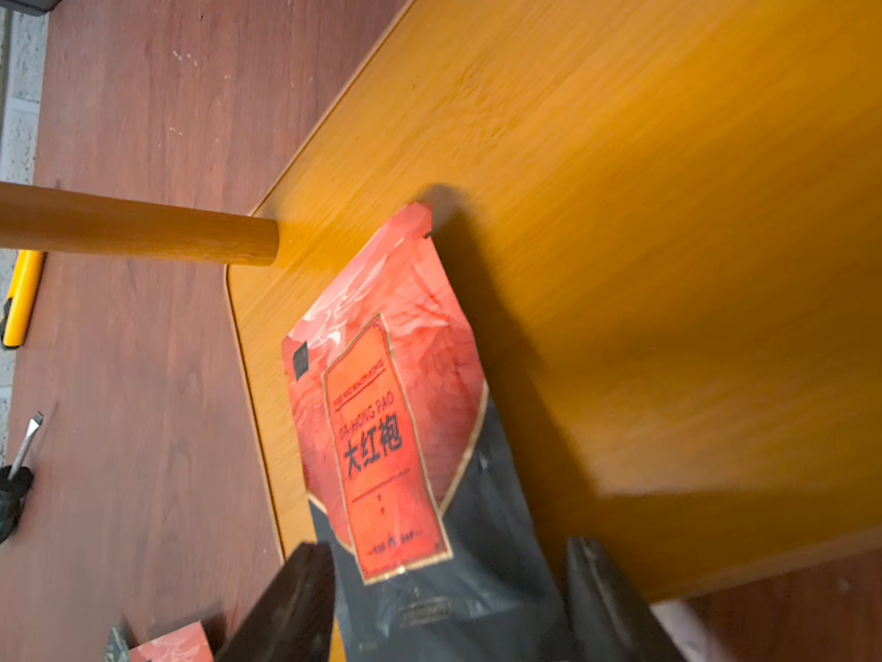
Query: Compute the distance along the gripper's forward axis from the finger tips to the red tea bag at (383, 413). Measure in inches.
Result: 1.4 in
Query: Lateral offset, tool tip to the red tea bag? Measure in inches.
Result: 0.7 in to the left
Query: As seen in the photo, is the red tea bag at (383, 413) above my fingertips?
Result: yes
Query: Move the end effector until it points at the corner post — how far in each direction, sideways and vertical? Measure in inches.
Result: 4.0 in to the left / 1.6 in up
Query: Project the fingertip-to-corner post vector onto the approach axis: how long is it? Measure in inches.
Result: 2.4 in
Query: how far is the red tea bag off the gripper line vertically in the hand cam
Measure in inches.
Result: 0.2 in up
